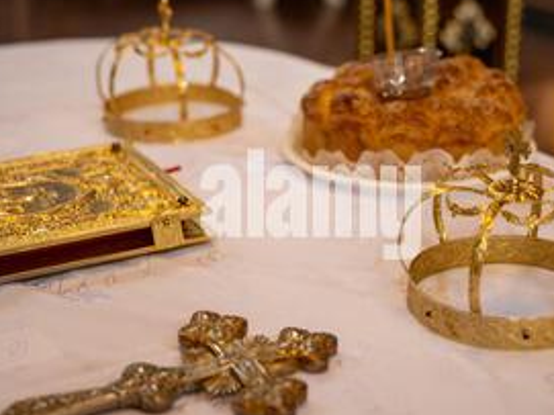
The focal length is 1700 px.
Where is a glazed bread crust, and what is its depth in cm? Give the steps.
Location: (413, 121)
Opposite edges: (303, 119), (524, 107)
Apparent span = sqrt((524 - 303)**2 + (119 - 107)**2) = 221 px
Real span ~ 23.4 cm
Distance from the camera = focal length * real span / apparent span = 1700 * 23.4 / 221 = 180.0 cm
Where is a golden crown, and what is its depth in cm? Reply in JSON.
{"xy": [518, 250], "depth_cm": 157.3}
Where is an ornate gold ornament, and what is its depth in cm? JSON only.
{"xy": [197, 373], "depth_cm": 138.1}
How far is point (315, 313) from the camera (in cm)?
150.7
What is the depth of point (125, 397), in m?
1.349
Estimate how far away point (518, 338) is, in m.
1.423
